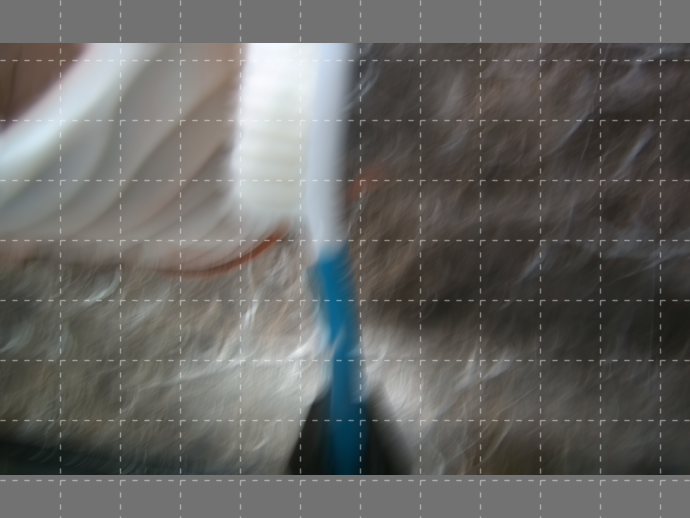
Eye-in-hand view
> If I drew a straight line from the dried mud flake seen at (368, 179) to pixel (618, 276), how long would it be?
23.1 centimetres
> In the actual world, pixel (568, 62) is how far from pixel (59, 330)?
53.8 centimetres
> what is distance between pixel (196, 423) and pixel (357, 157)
27.8 centimetres
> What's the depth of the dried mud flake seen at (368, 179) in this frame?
22.6 centimetres
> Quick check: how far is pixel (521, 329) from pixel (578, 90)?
20.6 centimetres
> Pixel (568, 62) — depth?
21.9 centimetres
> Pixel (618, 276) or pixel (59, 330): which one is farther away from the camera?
pixel (59, 330)
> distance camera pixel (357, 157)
22.8 centimetres
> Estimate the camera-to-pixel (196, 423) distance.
22.7 centimetres
